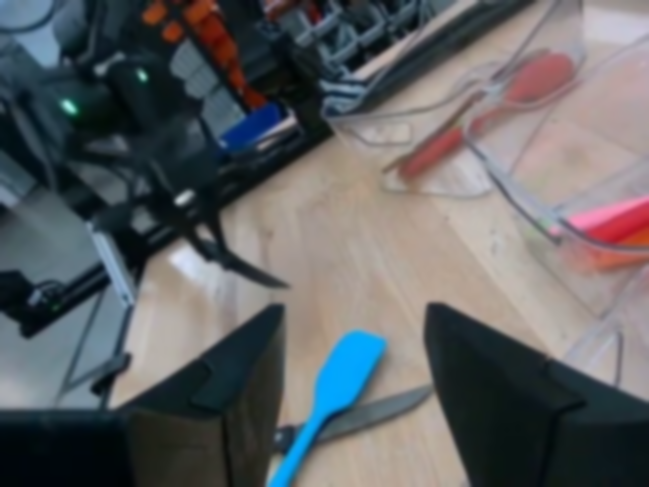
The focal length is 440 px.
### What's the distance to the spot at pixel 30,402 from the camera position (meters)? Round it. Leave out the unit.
2.14

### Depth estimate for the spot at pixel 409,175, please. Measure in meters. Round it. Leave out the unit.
0.46

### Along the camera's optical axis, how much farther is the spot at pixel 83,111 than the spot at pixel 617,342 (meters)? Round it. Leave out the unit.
0.10

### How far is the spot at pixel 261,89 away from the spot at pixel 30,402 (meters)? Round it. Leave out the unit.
2.33

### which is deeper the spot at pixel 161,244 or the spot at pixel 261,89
spot at pixel 161,244

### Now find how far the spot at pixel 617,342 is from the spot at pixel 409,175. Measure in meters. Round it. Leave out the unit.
0.26

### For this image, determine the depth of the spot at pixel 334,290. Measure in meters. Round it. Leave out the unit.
0.41

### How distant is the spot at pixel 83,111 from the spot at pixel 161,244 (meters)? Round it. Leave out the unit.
0.38

